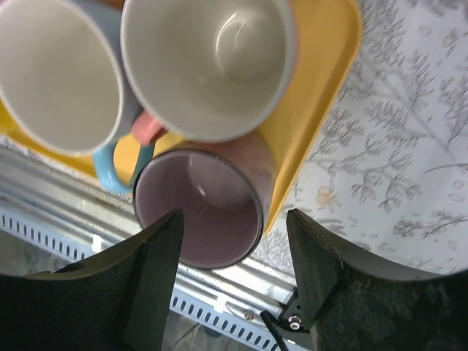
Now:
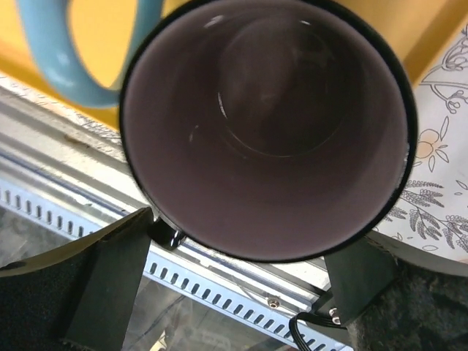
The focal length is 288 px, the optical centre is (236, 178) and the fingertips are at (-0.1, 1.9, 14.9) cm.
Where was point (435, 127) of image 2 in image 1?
[326, 185]
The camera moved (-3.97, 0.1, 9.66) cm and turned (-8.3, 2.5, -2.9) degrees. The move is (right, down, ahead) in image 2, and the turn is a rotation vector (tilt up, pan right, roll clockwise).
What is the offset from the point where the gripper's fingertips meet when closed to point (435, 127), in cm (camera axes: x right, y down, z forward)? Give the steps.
In image 1: (326, 185)
Lens distortion: small
With the camera's turn undone = (326, 185) rotated by (8.3, -2.5, 2.9) degrees = (313, 148)
Shift in x = 313 − 435 = -122 px
Pixels from centre = 313 − 236 = 77 px
Depth = (focal length × move right − pixels from centre × move ahead) / shift = (288 × (-3.97) − 77 × 9.66) / (-122) = (-1143.36 − 743.82) / (-122) = -1887.18 / (-122) = 15.5 cm
Right of the camera ≈ 10.9 cm
Down from the camera ≈ -2.8 cm
Offset = (right, down, depth) − fingertips = (10.9, -2.8, 15.5) − (-0.1, 1.9, 14.9) = (11.0, -4.7, 0.6) cm
Is that point where the fingertips would close? no
